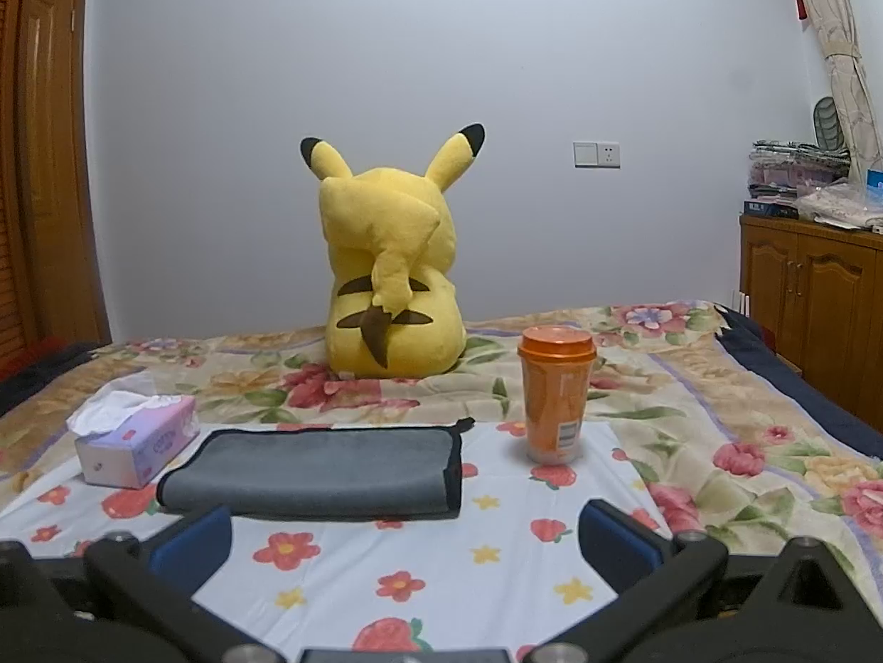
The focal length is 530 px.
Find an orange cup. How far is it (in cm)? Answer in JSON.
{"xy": [553, 395], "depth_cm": 51.9}
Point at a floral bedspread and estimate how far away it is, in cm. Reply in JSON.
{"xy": [761, 412], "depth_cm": 64.3}
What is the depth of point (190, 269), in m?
1.922
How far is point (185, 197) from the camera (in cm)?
182.3
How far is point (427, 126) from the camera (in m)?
1.697
